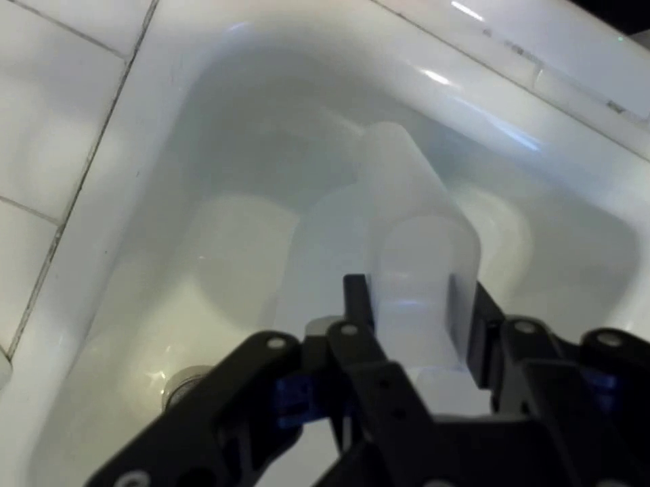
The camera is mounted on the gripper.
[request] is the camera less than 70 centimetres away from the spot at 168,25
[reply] Yes
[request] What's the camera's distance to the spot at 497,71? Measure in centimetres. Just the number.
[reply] 30.9
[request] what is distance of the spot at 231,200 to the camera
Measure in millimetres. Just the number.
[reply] 514
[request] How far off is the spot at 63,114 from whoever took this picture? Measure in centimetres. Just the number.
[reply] 30.0
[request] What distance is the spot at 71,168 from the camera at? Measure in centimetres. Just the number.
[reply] 30.8
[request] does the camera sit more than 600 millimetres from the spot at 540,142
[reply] No
